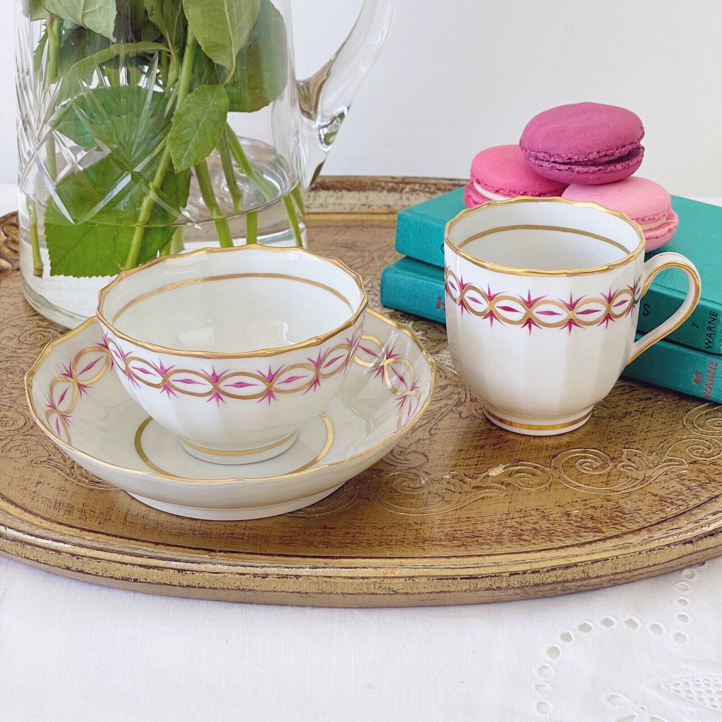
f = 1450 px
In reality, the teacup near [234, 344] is 8.2 cm wide.
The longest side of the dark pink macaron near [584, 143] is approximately 4.5 cm.
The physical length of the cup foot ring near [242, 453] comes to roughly 3.6 cm.
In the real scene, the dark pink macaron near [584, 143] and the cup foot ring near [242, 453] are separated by 17.4 cm, point to point.
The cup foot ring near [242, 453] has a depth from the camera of 46.8 cm.
